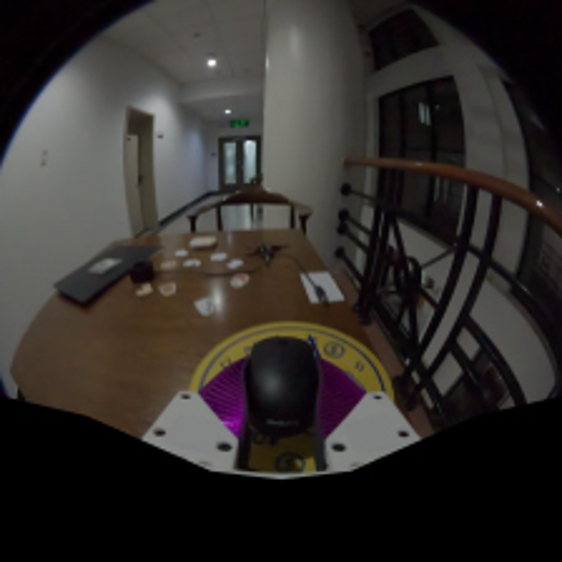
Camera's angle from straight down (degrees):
60°
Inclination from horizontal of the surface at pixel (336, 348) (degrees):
1°
